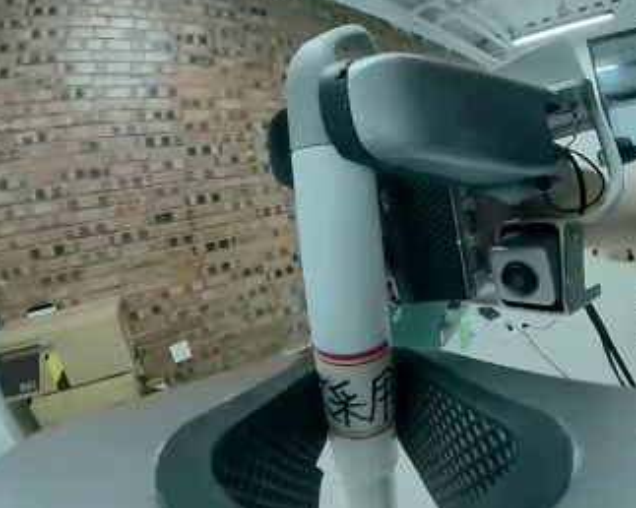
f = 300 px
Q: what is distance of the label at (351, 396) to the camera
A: 9.4 centimeters.
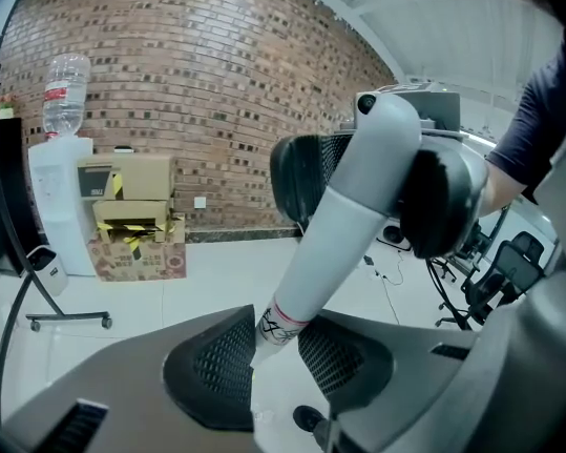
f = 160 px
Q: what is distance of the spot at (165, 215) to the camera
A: 70.6 centimeters.
